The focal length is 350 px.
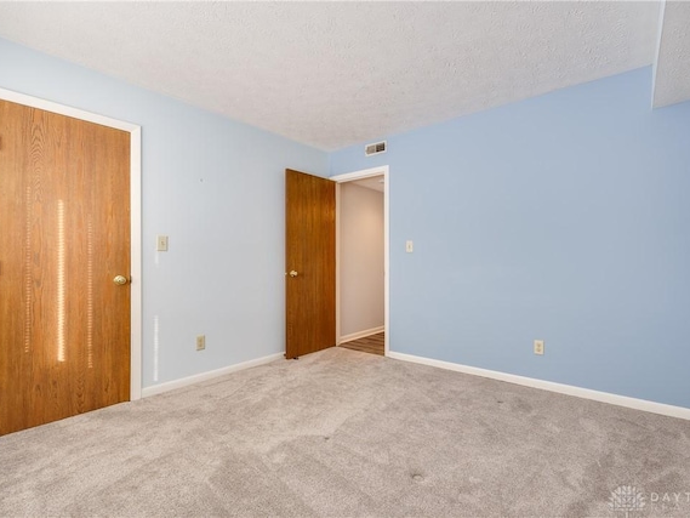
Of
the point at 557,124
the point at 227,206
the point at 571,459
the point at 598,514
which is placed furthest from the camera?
the point at 227,206

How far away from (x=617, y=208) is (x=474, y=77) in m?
1.42

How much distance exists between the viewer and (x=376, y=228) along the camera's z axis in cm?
531

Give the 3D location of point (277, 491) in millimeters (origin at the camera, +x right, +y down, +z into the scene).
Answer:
(-309, 1067, 1628)

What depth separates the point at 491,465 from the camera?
180 cm

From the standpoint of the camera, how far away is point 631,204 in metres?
2.47

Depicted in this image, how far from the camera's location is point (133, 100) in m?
2.75

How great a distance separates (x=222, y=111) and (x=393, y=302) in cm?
253

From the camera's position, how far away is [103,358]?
102 inches

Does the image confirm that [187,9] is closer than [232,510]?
No

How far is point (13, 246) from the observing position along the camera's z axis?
7.25 ft

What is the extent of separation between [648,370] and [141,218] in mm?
3867

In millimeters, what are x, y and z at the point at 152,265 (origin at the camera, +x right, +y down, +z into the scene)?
(-1522, 47, 2839)

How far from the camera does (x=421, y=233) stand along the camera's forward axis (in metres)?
3.63

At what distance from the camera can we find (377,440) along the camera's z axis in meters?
2.06

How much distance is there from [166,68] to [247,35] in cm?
77

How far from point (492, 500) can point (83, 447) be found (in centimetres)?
220

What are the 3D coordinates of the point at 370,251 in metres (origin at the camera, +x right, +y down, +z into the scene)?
(0.38, -0.11, 5.19)

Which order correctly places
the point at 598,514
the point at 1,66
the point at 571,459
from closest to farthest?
1. the point at 598,514
2. the point at 571,459
3. the point at 1,66

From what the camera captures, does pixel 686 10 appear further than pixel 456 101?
No

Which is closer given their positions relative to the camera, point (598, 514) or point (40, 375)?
point (598, 514)

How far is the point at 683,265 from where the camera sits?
2.28 m

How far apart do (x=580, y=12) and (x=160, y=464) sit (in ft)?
10.8
